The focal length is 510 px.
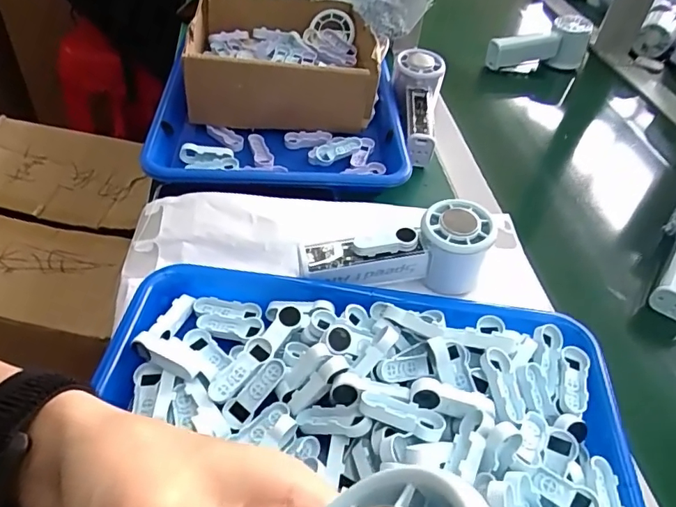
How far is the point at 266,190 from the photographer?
451mm

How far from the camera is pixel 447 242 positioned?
0.384m

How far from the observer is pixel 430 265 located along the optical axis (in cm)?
40.1

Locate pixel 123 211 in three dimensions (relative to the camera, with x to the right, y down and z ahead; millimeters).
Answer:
(-346, -68, 815)

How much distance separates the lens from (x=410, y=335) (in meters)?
0.352

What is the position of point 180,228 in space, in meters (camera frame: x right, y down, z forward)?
(-0.131, -0.021, 0.424)

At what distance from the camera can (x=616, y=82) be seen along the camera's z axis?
0.827 metres

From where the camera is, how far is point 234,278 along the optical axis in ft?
1.252

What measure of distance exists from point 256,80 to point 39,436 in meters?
0.405

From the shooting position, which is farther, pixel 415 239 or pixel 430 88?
pixel 430 88

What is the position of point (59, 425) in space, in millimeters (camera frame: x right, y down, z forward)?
(-94, 58, 171)

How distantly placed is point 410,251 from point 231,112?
26.5 centimetres

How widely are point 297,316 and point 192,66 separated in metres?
0.288

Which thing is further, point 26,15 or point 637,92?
point 26,15

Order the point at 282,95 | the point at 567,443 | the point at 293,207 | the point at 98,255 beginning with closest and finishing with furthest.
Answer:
the point at 567,443, the point at 293,207, the point at 282,95, the point at 98,255

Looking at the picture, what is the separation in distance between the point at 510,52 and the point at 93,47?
2.912ft

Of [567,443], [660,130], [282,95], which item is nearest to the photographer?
[567,443]

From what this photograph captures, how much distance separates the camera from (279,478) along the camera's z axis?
0.157m

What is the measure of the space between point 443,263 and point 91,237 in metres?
0.538

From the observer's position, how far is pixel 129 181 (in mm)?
813

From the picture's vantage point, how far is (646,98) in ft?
2.752

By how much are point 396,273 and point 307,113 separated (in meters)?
0.219

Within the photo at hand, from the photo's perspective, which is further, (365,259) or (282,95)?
(282,95)
